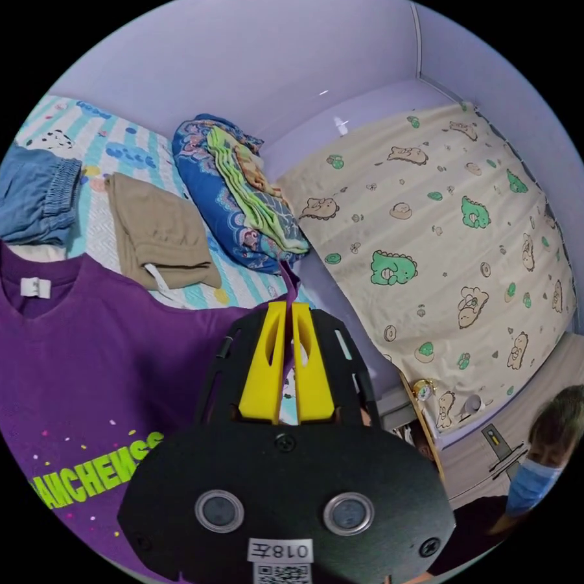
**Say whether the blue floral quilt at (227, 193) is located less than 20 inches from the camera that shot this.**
no

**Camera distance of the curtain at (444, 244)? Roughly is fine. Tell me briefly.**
That's 32 inches.

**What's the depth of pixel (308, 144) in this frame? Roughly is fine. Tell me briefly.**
Close to 44 inches.

